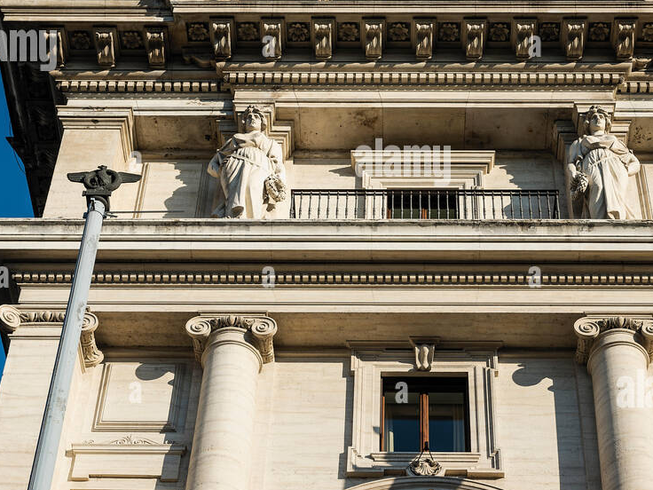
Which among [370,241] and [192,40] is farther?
[192,40]

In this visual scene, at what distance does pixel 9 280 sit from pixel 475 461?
7.54m

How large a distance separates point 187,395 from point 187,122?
5.78m

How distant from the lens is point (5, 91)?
27.3 meters

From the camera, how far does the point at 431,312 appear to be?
2161 centimetres

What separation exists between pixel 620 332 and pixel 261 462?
219 inches

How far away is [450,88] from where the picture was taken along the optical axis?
25.2 m

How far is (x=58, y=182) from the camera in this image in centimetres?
2415

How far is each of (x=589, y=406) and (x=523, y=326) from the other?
5.19 feet

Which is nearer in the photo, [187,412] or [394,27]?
[187,412]

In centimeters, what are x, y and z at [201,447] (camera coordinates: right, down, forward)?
(-170, 277, 2000)

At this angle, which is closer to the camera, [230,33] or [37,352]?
[37,352]

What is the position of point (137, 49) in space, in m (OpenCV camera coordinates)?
(-3.37, -3.50, 26.05)

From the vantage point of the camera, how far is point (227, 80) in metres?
25.4

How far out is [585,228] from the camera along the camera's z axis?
21.9m

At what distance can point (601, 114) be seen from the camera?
2433 centimetres

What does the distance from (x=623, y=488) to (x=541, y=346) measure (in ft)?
10.7

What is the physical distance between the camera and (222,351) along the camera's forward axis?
21.2 m

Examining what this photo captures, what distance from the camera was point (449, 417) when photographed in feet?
69.9

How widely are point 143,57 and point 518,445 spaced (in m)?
10.3

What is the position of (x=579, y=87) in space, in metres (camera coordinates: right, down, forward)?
(4.43, -2.75, 25.08)
